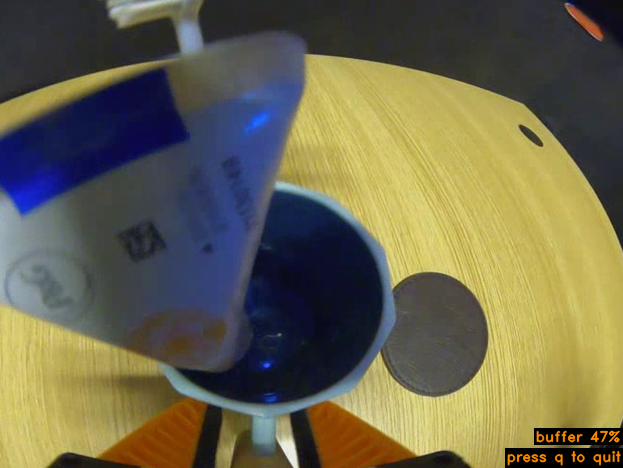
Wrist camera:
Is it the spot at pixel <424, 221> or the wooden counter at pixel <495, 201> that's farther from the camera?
wooden counter at pixel <495, 201>
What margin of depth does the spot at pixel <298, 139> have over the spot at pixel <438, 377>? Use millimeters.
115
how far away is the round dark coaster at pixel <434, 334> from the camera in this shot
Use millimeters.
227
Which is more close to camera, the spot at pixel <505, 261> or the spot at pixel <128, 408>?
spot at pixel <128, 408>
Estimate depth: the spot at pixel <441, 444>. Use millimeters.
175
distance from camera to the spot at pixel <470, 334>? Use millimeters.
234
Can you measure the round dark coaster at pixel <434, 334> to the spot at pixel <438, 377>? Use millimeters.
41
